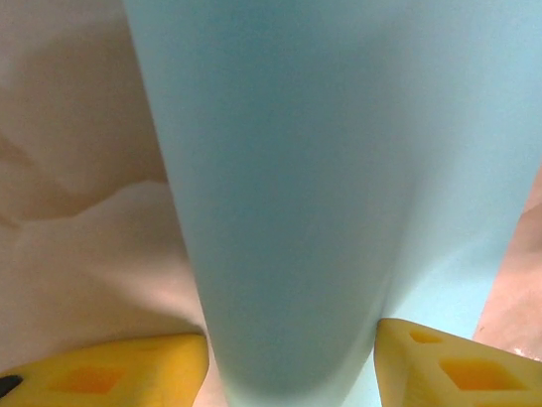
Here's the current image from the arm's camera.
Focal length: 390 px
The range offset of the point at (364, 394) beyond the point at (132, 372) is 51 mm.
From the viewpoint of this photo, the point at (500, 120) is 69 mm away.
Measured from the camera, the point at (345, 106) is 57 mm away.
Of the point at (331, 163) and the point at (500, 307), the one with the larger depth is the point at (500, 307).
